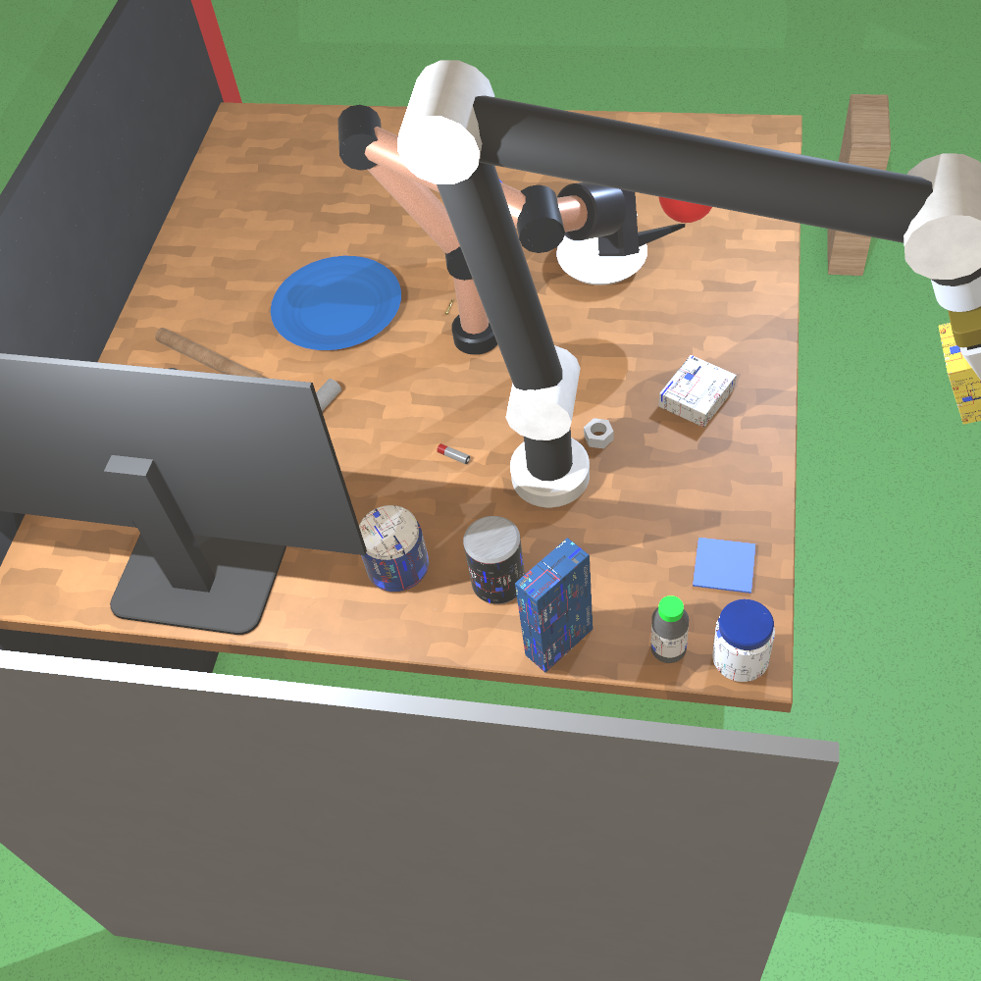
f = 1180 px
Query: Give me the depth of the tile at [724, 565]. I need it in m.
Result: 1.59
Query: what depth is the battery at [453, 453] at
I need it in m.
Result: 1.73
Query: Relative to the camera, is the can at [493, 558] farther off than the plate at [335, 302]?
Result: no
